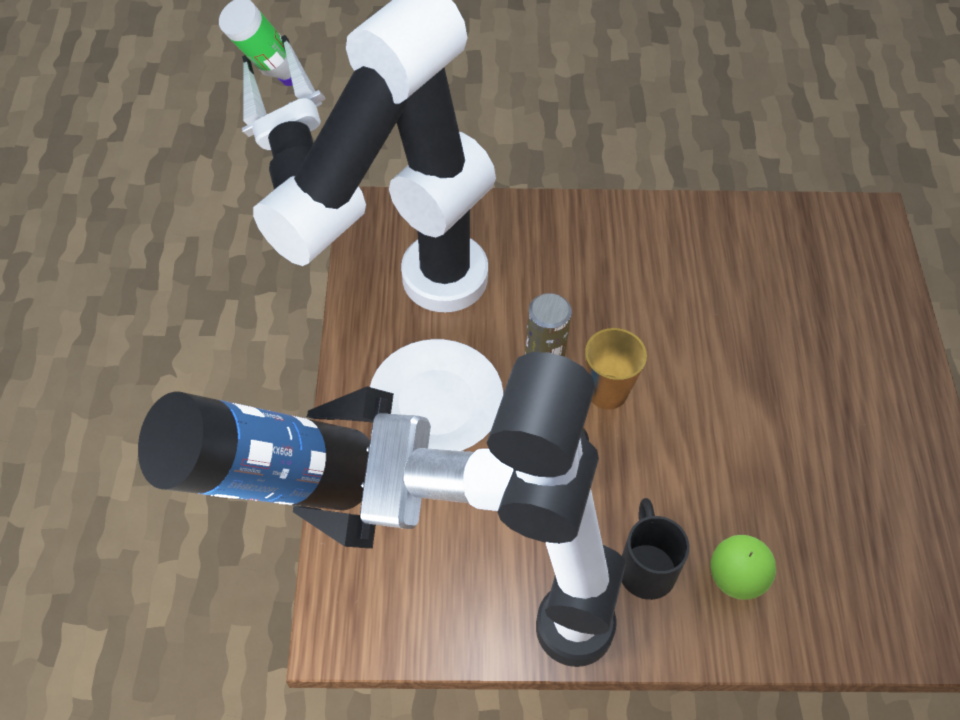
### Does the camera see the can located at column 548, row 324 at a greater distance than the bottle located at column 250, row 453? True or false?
true

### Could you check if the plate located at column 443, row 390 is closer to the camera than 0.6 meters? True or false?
false

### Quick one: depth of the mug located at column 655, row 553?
That's 1.25 meters.

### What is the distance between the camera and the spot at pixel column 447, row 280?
1.42 meters.

